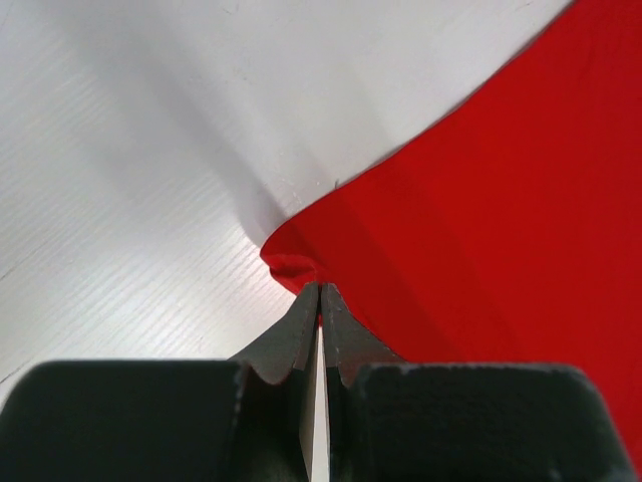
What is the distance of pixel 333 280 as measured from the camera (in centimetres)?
27.3

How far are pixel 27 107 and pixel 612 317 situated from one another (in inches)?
19.74

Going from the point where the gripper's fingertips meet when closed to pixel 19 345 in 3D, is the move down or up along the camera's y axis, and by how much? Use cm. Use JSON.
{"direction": "down", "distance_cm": 3.8}

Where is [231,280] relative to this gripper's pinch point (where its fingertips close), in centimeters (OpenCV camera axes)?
(-5.2, 0.3, 10.1)

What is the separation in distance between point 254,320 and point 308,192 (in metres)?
0.092

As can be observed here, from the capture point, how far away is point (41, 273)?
215 millimetres

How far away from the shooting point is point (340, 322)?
0.333 feet

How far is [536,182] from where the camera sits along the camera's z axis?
0.304 meters

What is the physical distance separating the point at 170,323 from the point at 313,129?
0.150m

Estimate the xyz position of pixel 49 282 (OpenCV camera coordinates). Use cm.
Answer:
(-14.7, 1.9, 21.8)

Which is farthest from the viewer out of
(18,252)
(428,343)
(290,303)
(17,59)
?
(428,343)

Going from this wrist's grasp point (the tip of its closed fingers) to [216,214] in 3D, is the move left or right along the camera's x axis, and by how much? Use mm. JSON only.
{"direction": "left", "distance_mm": 57}

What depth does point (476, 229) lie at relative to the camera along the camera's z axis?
29.9cm

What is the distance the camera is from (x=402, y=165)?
10.37 inches

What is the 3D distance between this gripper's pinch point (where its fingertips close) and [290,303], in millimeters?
121

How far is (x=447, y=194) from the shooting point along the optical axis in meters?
0.280

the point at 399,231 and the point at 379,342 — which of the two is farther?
the point at 399,231

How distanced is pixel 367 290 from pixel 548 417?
254mm

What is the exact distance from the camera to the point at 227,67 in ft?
0.703

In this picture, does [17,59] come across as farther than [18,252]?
No

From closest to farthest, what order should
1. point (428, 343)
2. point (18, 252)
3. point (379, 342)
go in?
point (379, 342), point (18, 252), point (428, 343)

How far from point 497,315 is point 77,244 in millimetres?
316

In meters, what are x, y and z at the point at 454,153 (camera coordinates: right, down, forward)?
(0.098, -0.067, 0.273)

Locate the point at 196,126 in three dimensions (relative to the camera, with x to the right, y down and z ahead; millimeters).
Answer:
(-66, -68, 218)

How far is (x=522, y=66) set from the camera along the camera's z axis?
0.887ft

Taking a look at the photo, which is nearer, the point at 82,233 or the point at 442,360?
the point at 82,233

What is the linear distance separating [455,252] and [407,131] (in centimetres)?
10.1
